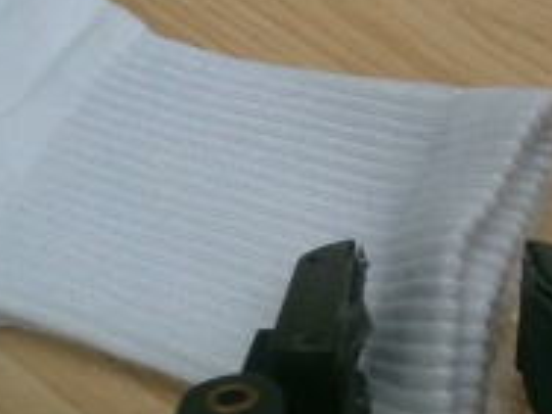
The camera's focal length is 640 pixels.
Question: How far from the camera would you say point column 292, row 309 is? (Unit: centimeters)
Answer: 7.9 cm

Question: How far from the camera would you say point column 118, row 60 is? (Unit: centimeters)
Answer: 16.7 cm

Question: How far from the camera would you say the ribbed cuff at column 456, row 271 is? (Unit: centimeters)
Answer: 9.2 cm

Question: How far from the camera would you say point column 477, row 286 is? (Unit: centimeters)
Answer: 9.3 cm

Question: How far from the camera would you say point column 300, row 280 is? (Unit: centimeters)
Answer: 8.6 cm

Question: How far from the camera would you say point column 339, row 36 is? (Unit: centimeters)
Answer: 16.2 cm

